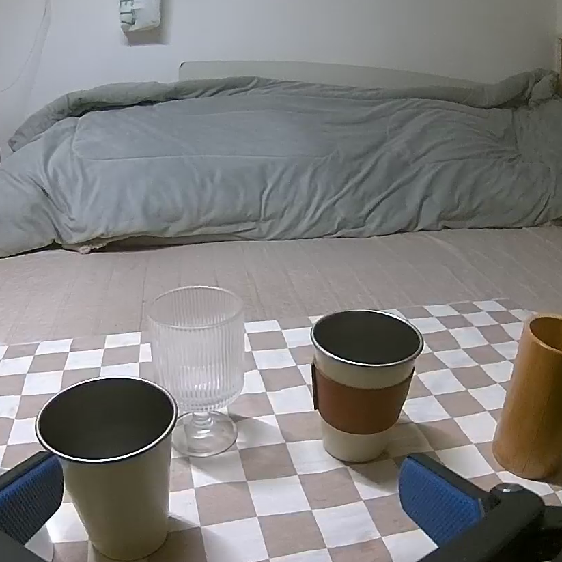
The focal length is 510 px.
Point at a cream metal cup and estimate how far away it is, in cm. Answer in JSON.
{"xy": [113, 465], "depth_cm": 25.8}
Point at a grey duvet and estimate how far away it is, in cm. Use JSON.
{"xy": [301, 175], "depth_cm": 112.9}
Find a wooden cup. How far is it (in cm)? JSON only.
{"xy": [543, 397], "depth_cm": 32.8}
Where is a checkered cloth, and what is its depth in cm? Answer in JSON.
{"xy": [267, 516], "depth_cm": 34.9}
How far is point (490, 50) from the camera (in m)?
1.38
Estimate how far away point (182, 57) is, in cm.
129.0
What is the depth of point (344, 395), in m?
0.36
